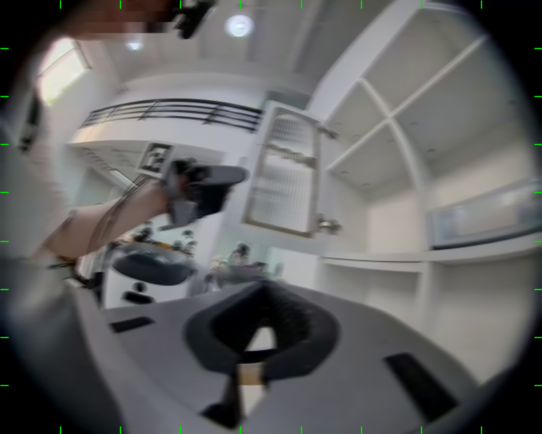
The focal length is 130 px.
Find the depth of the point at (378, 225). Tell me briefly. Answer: Roughly 41.5 centimetres from the viewpoint.
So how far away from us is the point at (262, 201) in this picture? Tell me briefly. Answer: About 37.1 centimetres from the camera.
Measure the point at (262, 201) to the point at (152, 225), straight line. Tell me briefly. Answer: ~544.0 centimetres
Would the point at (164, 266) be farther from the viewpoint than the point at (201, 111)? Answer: No.
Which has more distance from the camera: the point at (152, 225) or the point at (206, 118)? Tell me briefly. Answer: My answer is the point at (152, 225).
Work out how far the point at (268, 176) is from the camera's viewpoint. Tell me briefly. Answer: It's roughly 39.2 centimetres from the lens.
